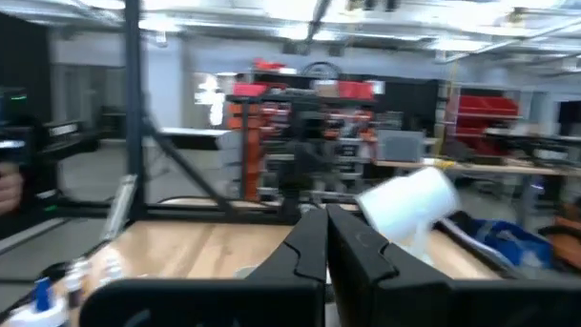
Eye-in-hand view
The z-distance from the camera to the point at 387,224 is 0.51 m.
Going straight from the point at 387,224 to the point at 139,116 covers 0.56 m.
The distance between the lens and the point at 405,106 is 4.48 m.
